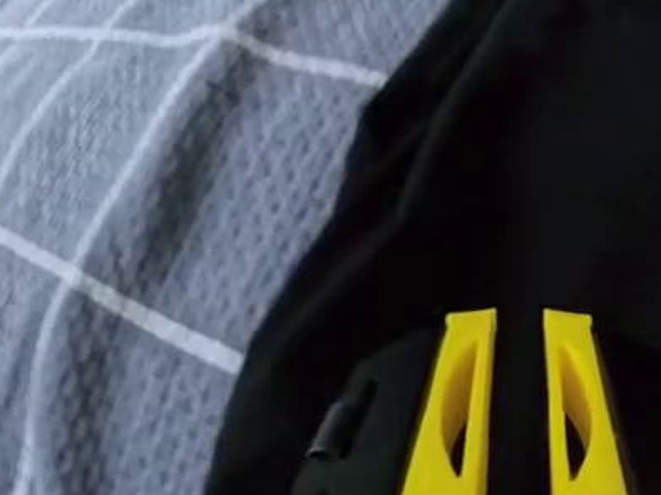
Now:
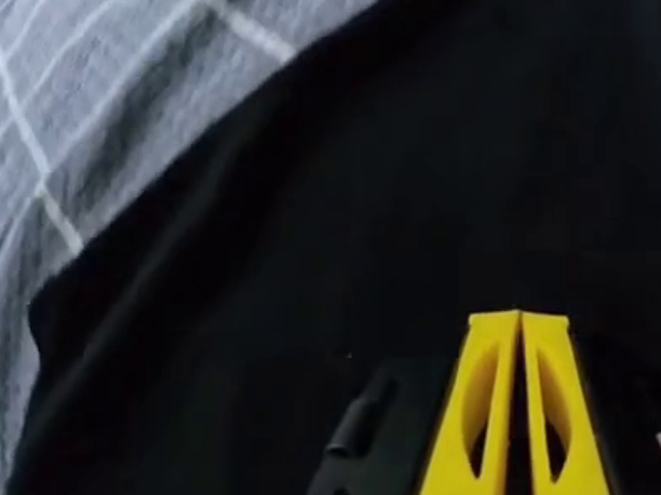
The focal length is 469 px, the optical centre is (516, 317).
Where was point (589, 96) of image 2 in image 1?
[648, 69]
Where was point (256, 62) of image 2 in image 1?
[328, 87]
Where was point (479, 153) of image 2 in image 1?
[603, 121]
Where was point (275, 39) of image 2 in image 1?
[337, 64]
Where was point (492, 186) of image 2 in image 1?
[628, 142]
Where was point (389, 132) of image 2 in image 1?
[523, 119]
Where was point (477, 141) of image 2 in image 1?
[597, 113]
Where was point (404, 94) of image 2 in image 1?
[513, 88]
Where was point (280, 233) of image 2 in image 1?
[473, 218]
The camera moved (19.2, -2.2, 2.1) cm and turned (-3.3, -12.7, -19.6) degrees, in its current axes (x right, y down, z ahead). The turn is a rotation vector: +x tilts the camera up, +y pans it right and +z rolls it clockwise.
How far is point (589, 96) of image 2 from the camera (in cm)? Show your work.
In image 1: (648, 69)
Lens distortion: too large to triangulate
Depth by eye: about 26.7 cm
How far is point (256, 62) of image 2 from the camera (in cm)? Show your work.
In image 1: (328, 87)
Lens distortion: too large to triangulate
Depth by eye: about 29.0 cm
